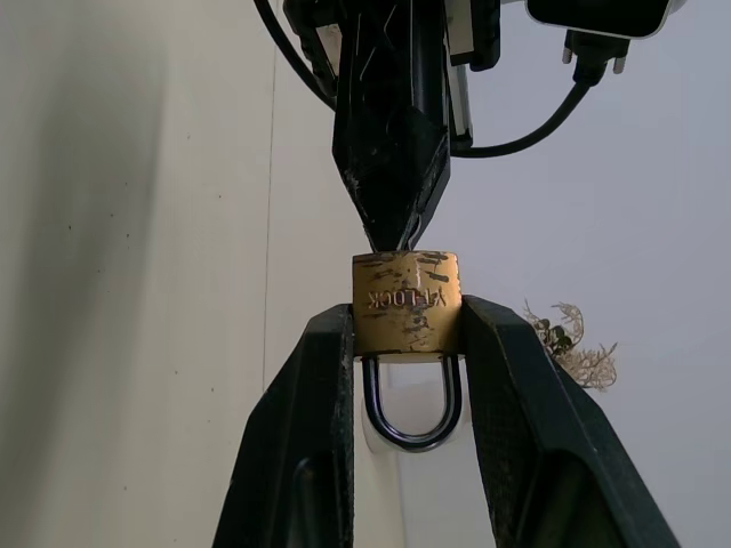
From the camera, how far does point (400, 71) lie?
0.359ft

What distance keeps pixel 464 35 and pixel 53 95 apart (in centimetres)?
16.4

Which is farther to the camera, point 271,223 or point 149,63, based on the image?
point 271,223

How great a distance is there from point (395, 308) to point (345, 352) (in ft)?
0.067

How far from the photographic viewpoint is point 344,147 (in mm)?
109

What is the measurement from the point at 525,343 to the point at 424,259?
0.031 m

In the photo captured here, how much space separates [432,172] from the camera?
0.109 metres

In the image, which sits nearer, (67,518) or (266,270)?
(67,518)

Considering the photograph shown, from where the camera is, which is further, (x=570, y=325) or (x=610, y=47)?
(x=570, y=325)

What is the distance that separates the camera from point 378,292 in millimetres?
97

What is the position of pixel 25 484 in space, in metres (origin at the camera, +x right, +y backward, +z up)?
(-0.107, -0.143, -0.068)

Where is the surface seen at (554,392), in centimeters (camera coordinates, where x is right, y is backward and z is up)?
(2.8, -6.5, -1.7)

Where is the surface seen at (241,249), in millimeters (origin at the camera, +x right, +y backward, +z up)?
(-81, -311, 17)

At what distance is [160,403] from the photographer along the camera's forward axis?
0.693ft

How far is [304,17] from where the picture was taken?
13.6cm

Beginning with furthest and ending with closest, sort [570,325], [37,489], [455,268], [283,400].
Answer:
[570,325], [37,489], [455,268], [283,400]

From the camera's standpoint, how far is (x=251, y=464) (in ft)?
0.202

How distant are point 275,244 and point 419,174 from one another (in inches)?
10.50

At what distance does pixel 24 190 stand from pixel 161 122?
0.346ft

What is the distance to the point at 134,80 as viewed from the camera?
23.5cm

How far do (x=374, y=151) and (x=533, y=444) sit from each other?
0.073 m

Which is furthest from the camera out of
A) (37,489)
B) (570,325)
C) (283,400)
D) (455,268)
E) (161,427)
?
(570,325)

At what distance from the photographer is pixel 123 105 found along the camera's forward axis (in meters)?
0.224
